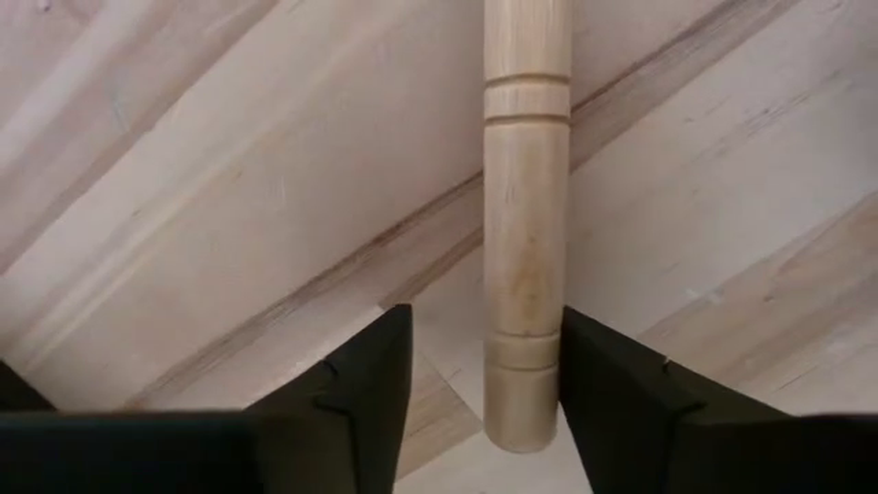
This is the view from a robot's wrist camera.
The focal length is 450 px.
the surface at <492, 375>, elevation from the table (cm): 1.8
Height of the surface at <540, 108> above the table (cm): 1.7
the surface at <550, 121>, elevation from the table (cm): 1.7
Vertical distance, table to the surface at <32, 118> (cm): 0.0
